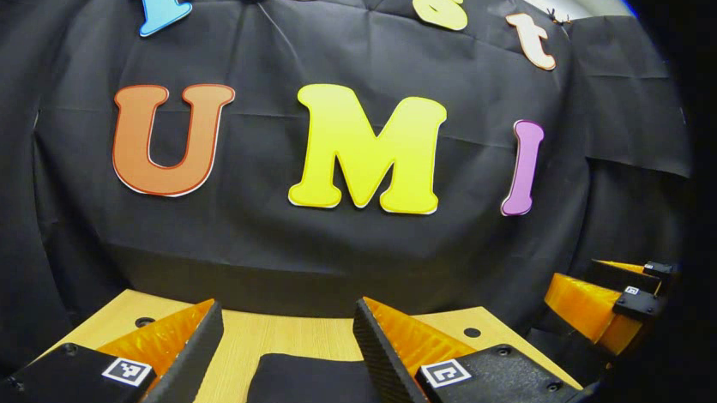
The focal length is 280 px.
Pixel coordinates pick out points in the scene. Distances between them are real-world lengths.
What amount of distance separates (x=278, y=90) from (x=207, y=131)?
0.570ft

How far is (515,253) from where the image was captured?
29.11 inches

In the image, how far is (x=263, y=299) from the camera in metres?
0.564

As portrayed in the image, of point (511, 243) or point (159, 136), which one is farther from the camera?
point (511, 243)

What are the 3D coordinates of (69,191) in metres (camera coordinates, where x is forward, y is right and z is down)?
(0.380, -0.677, -0.022)

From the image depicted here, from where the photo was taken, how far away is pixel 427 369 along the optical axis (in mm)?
65

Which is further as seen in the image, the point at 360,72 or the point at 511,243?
the point at 511,243

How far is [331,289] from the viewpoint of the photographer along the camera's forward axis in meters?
0.599

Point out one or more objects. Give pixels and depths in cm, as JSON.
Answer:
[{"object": "jeans", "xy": [311, 391], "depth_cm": 41.4}, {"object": "wooden table", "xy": [256, 344], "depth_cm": 53.5}]

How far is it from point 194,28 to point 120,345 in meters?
0.683

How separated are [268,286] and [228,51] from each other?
596mm

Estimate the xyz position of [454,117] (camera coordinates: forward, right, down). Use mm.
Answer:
(607, 241, -221)

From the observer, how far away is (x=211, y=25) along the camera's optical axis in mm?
431

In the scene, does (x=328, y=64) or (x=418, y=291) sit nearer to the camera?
(x=328, y=64)

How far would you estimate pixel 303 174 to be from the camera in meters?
0.529

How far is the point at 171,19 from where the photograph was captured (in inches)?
15.68

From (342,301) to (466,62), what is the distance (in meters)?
0.757

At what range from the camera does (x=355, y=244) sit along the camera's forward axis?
577 mm
